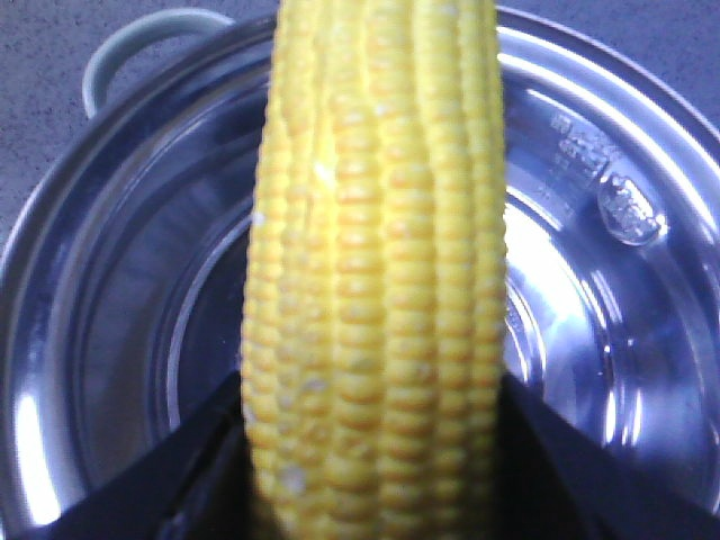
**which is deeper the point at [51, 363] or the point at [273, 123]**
The point at [51, 363].

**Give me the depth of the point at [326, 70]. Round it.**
9 cm.

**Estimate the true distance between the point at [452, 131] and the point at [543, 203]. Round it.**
15 cm.

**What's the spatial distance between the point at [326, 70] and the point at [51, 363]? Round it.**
12 cm.

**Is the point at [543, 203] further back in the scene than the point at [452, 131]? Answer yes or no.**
Yes.

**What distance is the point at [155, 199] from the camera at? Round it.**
20 cm.

